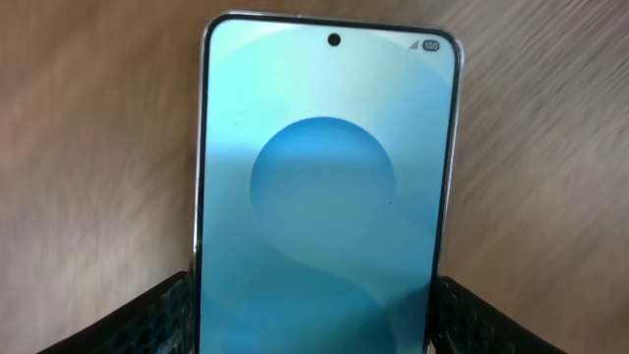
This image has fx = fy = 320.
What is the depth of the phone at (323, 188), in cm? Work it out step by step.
Actual size ≈ 6.8 cm
Edges: (197, 181), (448, 196)
Size in pixels = sqrt((448 - 197)^2 + (196 - 181)^2) = 251 px
Depth = focal length * actual size / size in pixels = 320 * 6.8 / 251 = 8.7 cm
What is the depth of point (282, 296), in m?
0.089
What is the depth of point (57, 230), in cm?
9.1
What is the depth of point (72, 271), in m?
0.093
